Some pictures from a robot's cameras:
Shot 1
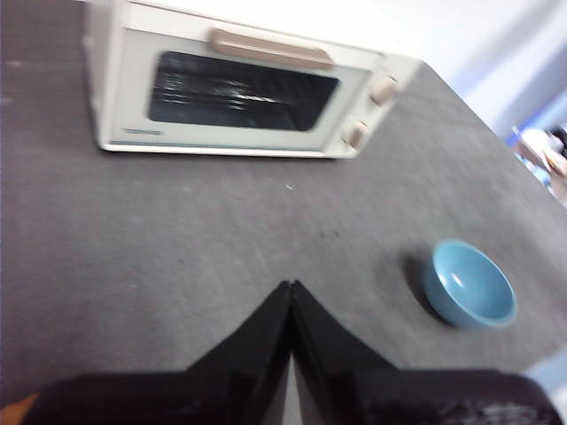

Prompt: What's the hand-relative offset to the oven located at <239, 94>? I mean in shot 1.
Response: left: 2.3 inches, up: 1.5 inches, forward: 14.7 inches

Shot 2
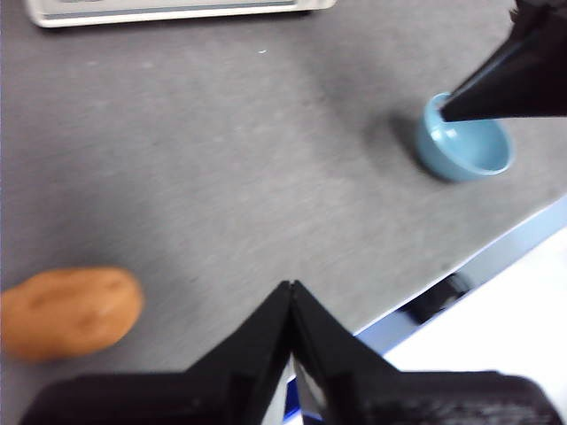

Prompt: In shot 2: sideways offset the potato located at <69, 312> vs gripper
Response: left: 5.9 inches

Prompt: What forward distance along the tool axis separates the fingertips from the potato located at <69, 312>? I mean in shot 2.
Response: 5.0 inches

